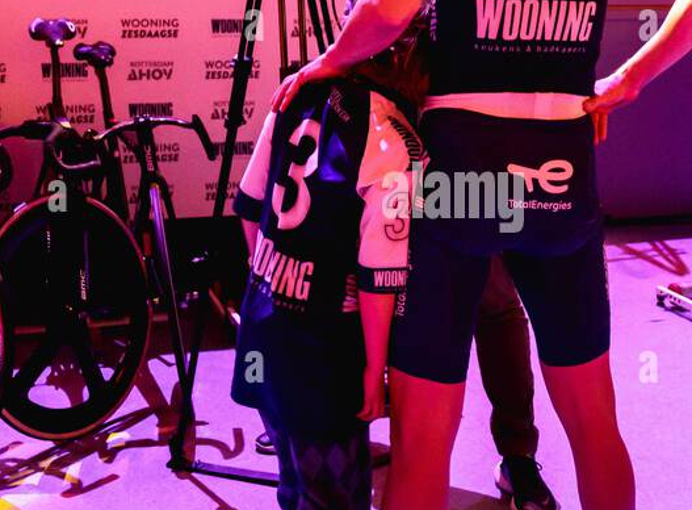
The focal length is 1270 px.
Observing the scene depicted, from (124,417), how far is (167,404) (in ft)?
0.46

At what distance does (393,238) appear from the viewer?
190 cm

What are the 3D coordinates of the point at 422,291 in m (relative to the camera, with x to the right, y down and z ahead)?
(0.12, 0.06, 1.97)

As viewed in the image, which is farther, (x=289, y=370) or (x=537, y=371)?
(x=537, y=371)

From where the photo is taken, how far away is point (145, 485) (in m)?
3.14

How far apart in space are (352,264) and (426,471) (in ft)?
1.14

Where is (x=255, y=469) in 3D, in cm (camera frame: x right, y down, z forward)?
(-22, 54, 321)

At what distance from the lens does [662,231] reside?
208 inches

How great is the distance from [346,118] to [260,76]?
2.56m

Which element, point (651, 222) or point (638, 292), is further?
point (651, 222)

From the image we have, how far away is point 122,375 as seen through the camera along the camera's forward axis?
350 cm

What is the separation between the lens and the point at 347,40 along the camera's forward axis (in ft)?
6.29

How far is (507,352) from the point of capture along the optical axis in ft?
9.51

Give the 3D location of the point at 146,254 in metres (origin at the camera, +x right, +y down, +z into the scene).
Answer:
(-0.59, 0.00, 3.84)

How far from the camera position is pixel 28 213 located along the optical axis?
3.43 meters

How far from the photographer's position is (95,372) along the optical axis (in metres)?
3.42

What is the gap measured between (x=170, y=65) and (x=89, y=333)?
120 centimetres

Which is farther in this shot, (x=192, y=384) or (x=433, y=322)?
(x=192, y=384)

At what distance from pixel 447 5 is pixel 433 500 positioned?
2.55ft

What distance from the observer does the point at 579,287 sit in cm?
205

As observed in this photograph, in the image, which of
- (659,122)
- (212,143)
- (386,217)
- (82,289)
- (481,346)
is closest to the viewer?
(386,217)

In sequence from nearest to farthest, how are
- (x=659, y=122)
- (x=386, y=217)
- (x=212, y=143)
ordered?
(x=386, y=217) → (x=212, y=143) → (x=659, y=122)

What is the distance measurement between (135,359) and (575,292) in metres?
1.75
